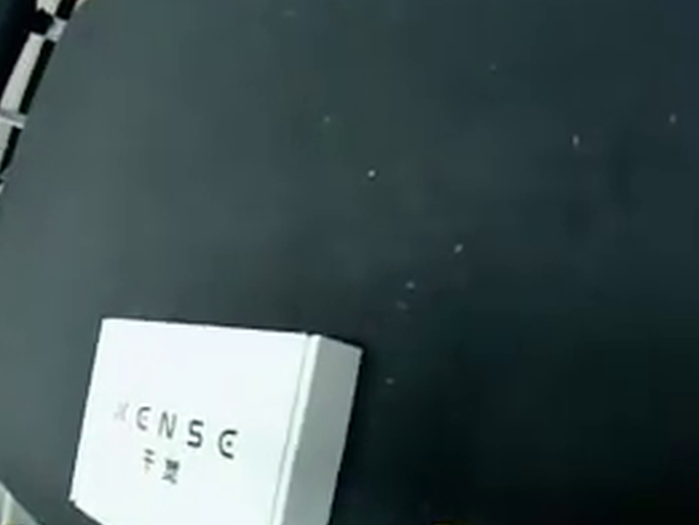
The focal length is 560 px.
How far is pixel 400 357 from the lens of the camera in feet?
0.927

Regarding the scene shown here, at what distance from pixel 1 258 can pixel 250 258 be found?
1.752 feet

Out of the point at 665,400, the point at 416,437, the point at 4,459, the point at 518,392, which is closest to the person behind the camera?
the point at 665,400

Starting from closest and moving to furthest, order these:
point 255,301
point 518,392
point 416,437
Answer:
point 518,392 → point 416,437 → point 255,301

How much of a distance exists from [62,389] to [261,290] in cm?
27.0

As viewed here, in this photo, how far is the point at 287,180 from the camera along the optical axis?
1.207 feet

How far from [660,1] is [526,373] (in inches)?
8.11

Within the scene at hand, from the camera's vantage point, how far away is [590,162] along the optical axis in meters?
0.250

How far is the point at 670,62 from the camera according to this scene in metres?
0.233

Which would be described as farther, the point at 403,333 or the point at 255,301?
the point at 255,301

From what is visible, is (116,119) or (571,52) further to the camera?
(116,119)

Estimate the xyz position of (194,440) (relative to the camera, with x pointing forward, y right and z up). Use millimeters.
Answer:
(297, -86, -101)

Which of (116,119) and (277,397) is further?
(116,119)

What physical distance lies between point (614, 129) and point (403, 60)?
14.4cm

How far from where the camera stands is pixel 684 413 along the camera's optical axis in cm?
19.6

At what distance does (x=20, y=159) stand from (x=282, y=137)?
0.593m

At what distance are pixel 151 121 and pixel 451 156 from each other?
0.332 m

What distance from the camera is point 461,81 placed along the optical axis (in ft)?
1.004

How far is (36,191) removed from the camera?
2.176 ft

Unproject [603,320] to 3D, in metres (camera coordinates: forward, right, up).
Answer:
(0.228, 0.113, -0.022)

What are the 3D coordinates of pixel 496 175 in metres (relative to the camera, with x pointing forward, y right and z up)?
(0.279, 0.076, 0.045)

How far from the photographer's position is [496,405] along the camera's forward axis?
0.808 feet

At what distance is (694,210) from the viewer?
214 mm
